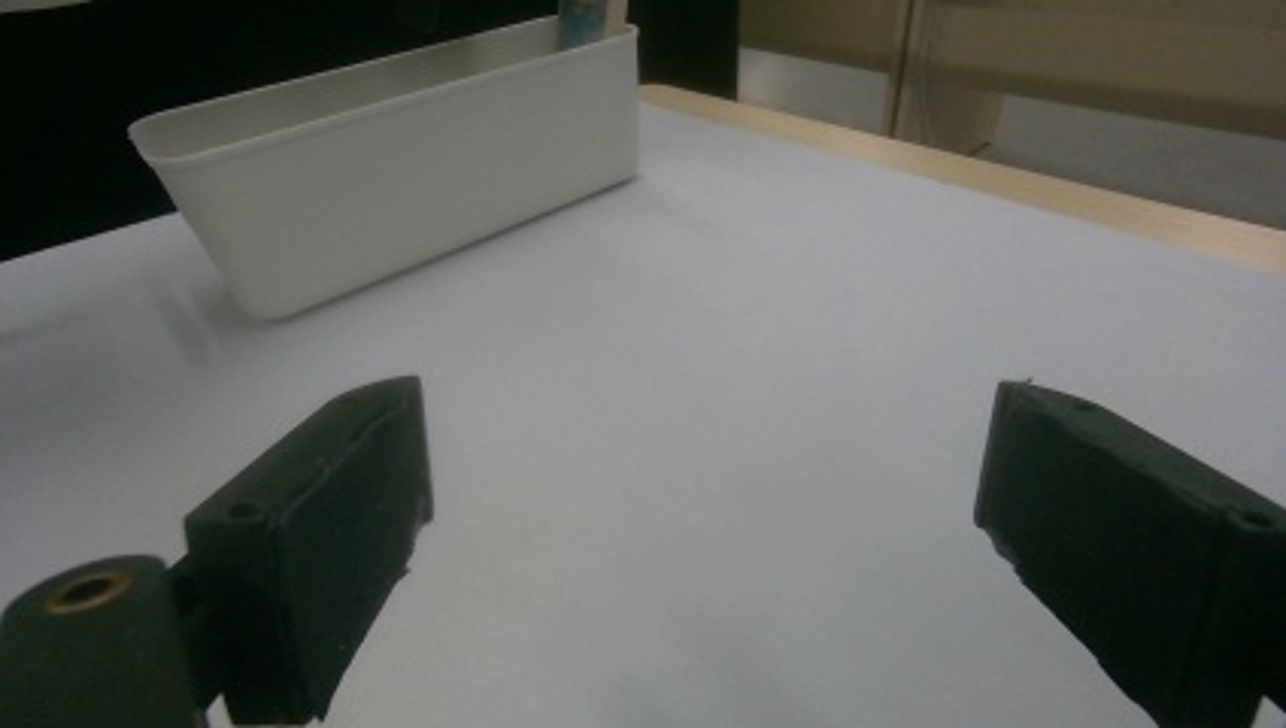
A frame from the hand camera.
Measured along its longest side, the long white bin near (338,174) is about 26 cm.
